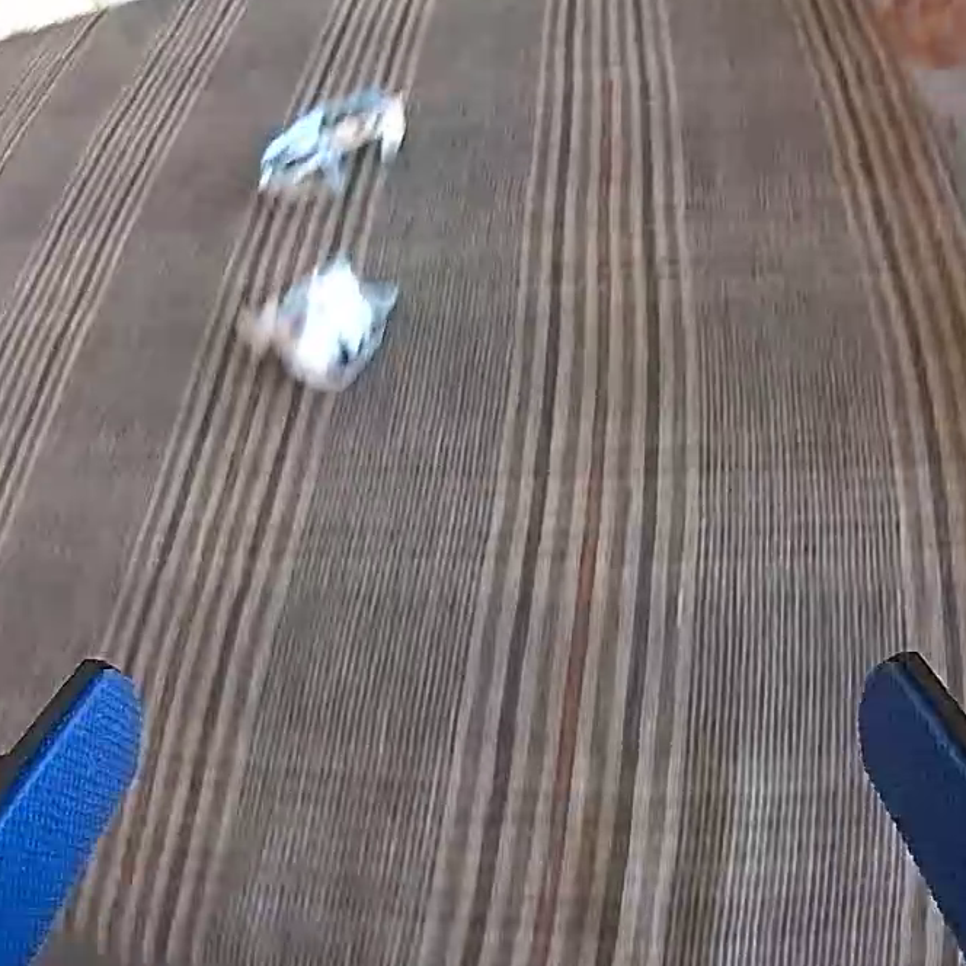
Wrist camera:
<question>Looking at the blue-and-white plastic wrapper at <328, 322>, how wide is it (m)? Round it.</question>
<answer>0.04 m</answer>
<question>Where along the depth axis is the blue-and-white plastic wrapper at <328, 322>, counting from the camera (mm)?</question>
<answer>290 mm</answer>
